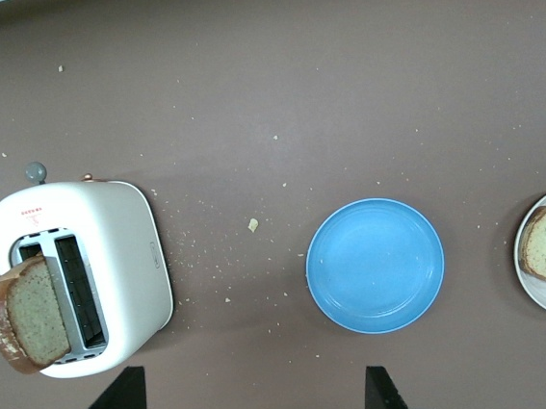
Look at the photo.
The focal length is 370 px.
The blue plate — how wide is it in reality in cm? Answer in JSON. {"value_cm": 20}
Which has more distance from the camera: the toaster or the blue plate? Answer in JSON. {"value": "blue plate"}
